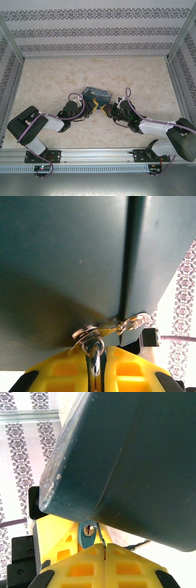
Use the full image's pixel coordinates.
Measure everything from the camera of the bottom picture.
Work out how far the key @ 101,540 is from the camera's viewpoint.
It's 0.119 meters away.
Do you think the spot at 64,409 or the spot at 34,511 is closer to the camera?
That would be the spot at 34,511.
Range to the spot at 35,468?
The camera is 0.728 meters from the spot at 35,468.
How much distance lies between the key @ 101,540 and the spot at 64,409, point to point?
Roughly 0.623 meters in a straight line.
What's the distance to the spot at 187,556 from the camera position?
That's 0.170 meters.
Please report the distance between the lens and the spot at 99,535.
0.118 meters or so.
Between the spot at 13,408 and the spot at 187,556, what's the distance?
Straight line: 0.817 meters.
Estimate the distance that separates the spot at 17,510 and the spot at 34,511.
Around 0.554 meters, point to point.
